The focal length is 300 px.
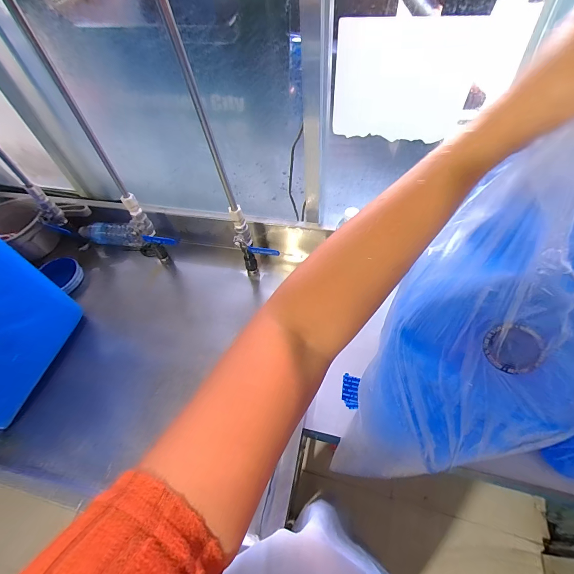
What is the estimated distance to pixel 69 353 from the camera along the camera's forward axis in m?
0.684

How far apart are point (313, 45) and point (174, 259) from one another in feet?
1.982

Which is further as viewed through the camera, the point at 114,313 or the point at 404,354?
the point at 114,313

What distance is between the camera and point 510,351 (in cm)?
22.0

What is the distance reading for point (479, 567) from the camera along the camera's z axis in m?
1.087

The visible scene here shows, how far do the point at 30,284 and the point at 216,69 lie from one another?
568 mm

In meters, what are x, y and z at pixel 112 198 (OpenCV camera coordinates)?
(-0.576, -0.293, 1.003)

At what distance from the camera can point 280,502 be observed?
485 mm

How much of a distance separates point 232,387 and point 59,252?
95.7cm

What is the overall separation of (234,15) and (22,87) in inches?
23.68

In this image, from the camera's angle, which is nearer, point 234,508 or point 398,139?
point 234,508

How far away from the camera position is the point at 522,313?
21.2cm

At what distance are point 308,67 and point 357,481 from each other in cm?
139.6

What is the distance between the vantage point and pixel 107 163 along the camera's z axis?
0.601m

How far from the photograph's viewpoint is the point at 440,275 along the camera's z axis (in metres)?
0.275

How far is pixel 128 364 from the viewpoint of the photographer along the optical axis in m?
0.799

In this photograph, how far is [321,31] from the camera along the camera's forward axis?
0.442 meters

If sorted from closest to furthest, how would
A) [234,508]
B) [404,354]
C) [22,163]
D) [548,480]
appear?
[234,508]
[404,354]
[548,480]
[22,163]

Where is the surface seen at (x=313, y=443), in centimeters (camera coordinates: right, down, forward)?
(11.7, 68.1, 132.7)

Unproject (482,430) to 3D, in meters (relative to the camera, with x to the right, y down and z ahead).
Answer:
(0.188, 0.138, 0.294)

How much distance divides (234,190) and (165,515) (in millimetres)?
721

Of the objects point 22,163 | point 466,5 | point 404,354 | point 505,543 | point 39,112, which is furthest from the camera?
point 505,543

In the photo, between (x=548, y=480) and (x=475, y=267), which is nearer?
(x=475, y=267)
